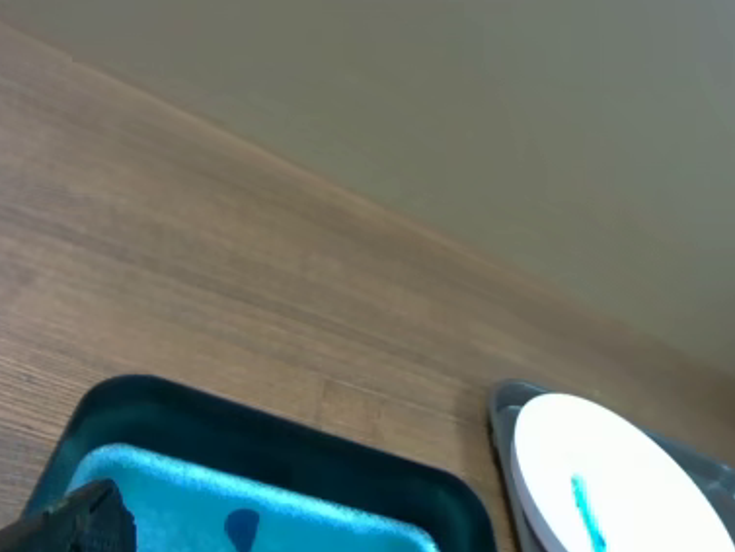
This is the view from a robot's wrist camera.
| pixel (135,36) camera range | 54.9 centimetres |
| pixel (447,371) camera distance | 45.4 centimetres |
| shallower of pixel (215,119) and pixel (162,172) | pixel (162,172) |
